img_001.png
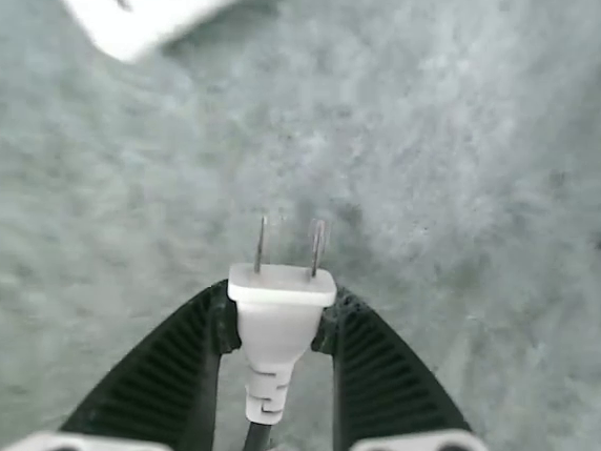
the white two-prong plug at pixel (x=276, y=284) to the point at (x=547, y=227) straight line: 7.5 cm
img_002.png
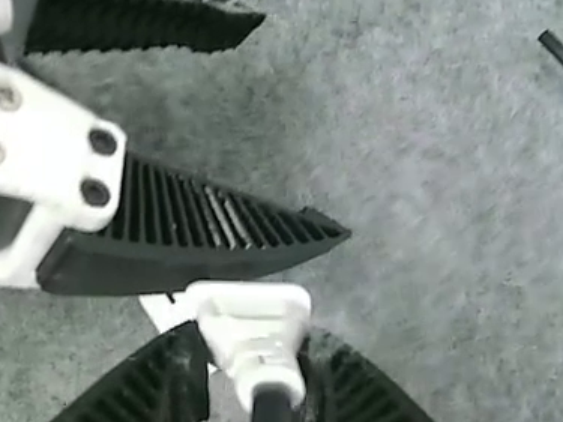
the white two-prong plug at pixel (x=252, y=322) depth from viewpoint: 12.5 cm
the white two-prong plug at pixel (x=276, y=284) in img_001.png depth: 11.0 cm
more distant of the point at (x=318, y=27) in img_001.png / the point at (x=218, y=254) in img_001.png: the point at (x=218, y=254) in img_001.png
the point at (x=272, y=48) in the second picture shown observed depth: 25.4 cm
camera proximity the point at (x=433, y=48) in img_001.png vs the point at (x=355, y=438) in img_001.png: the point at (x=355, y=438) in img_001.png
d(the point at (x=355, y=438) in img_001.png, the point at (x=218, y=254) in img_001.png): 6.8 cm
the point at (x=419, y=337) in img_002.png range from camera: 27.1 cm
